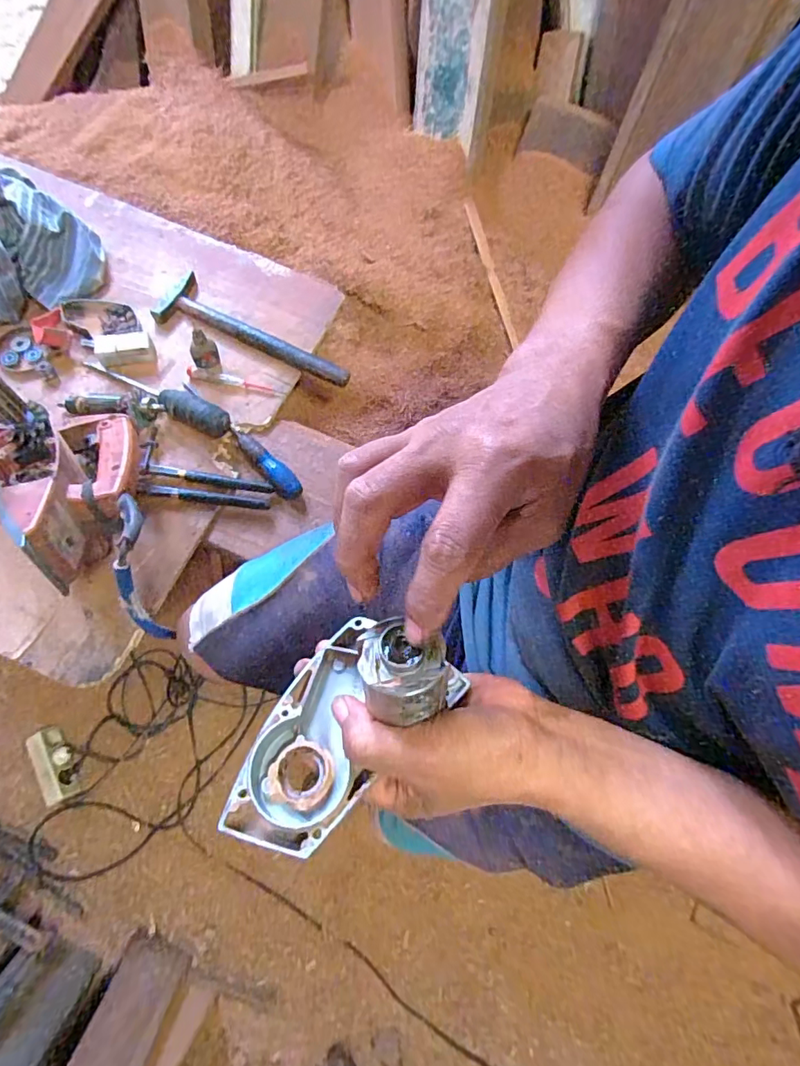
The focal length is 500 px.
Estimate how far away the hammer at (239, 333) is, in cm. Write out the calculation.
Edge pixels: (152, 308), (350, 377)
Actual span across the view ≈ 29.2 cm
Span in pixels = √((350 − 152)² + (377 − 308)²) = 210 px
Depth = focal length × actual span / span in pixels = 500 × 29.2 / 210 = 69.5 cm
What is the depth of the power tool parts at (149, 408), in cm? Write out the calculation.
Edge pixels: (64, 400), (231, 427)
Actual span across the view ≈ 21.7 cm
Span in pixels = √((231 − 64)² + (427 − 400)²) = 169 px
Depth = focal length × actual span / span in pixels = 500 × 21.7 / 169 = 64.2 cm
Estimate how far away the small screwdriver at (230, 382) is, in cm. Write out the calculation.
Edge pixels: (186, 371), (286, 392)
Actual span across the view ≈ 13.8 cm
Span in pixels = √((286 − 186)² + (392 − 371)²) = 102 px
Depth = focal length × actual span / span in pixels = 500 × 13.8 / 102 = 67.6 cm
